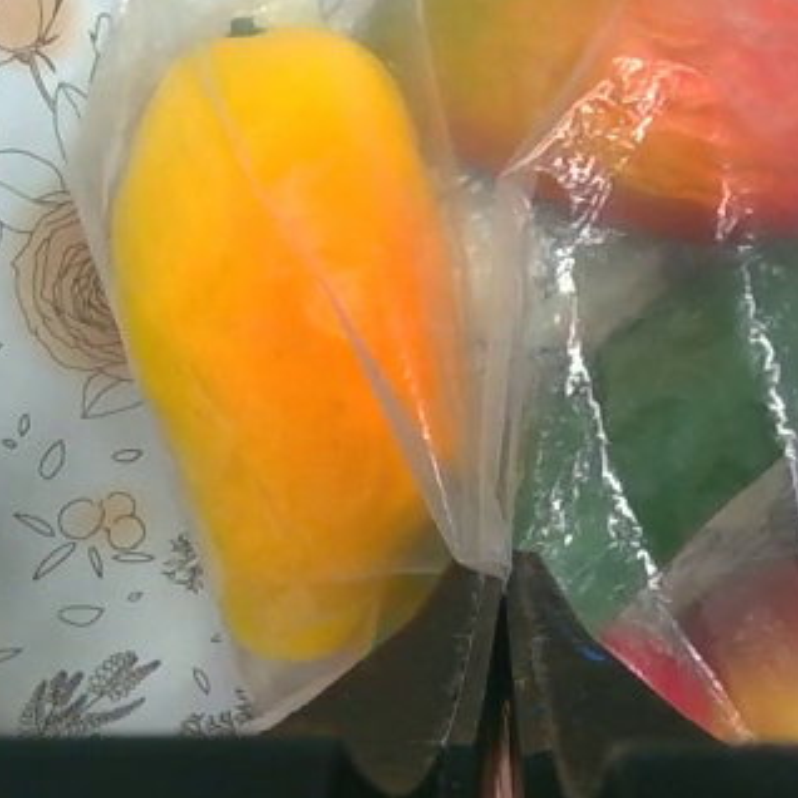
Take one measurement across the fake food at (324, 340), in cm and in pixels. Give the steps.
Actual size ~ 5.6 cm
Edges: (136, 366), (457, 323)
Size in pixels = sqrt((457 - 136)**2 + (366 - 323)**2) = 324 px
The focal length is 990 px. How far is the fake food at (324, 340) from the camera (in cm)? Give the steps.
Distance = focal length * actual size / size in pixels = 990 * 5.6 / 324 = 17.1 cm
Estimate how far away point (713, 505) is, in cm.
20.9
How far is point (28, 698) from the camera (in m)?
0.22
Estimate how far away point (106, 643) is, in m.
0.22
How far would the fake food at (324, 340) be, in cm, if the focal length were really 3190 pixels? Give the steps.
Distance = focal length * actual size / size in pixels = 3190 * 5.6 / 324 = 55.1 cm
